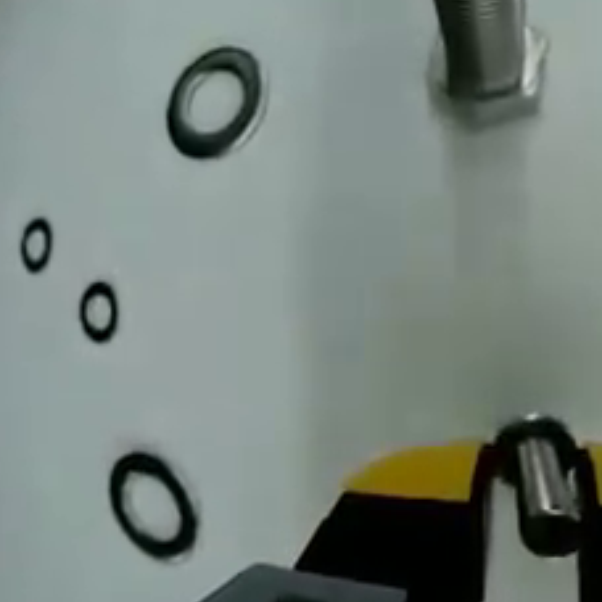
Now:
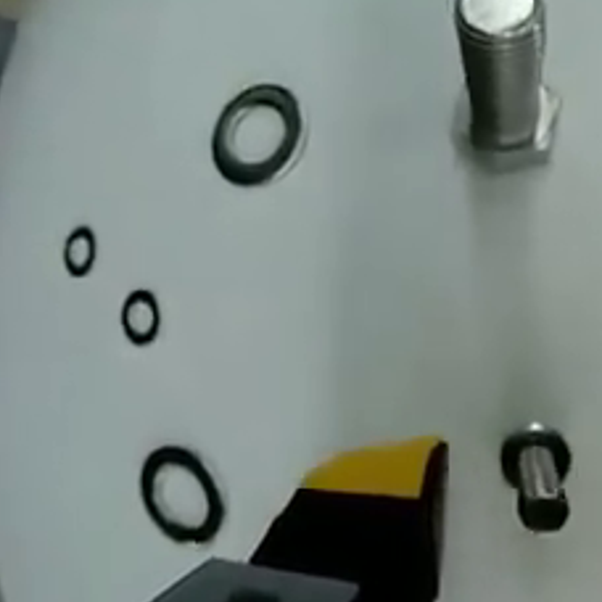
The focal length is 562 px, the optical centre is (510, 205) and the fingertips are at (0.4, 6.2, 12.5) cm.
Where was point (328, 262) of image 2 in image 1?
[294, 238]
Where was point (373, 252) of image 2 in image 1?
[343, 223]
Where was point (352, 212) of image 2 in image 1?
[319, 180]
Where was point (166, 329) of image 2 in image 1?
[125, 323]
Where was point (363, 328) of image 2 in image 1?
[334, 311]
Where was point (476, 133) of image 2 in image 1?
[454, 82]
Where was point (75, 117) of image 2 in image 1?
[33, 103]
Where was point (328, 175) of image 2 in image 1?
[294, 141]
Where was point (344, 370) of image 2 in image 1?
[316, 360]
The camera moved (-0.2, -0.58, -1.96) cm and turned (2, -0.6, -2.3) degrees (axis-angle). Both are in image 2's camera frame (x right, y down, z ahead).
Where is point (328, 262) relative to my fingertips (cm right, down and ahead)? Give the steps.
In image 1: (294, 238)
Lens distortion: too large to triangulate
Depth ~ 16.1 cm
Right of the camera ~ -5.4 cm
Down from the camera ~ 1.7 cm
Offset = (right, down, depth) - fingertips = (-5.4, 1.7, 16.1) - (0.4, 6.2, 12.5) = (-5.8, -4.5, 3.6) cm
Between the fingers? no
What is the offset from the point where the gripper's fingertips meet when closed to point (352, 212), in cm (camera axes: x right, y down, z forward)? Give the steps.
In image 1: (319, 180)
Lens distortion: too large to triangulate
Depth ~ 16.5 cm
Right of the camera ~ -4.8 cm
Down from the camera ~ 0.2 cm
Offset = (right, down, depth) - fingertips = (-4.8, 0.2, 16.5) - (0.4, 6.2, 12.5) = (-5.2, -6.0, 4.0) cm
Between the fingers? no
